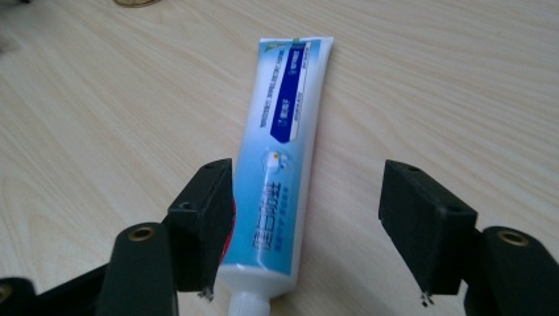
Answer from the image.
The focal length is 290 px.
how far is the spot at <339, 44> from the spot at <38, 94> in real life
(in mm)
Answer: Just about 250 millimetres.
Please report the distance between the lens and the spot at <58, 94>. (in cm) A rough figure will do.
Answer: Maybe 23 centimetres.
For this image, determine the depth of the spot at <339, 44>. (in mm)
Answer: That's 232 millimetres.
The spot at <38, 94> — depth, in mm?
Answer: Its depth is about 234 millimetres.
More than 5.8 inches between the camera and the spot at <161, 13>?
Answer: Yes
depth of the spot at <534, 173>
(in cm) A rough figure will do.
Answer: About 16 centimetres.
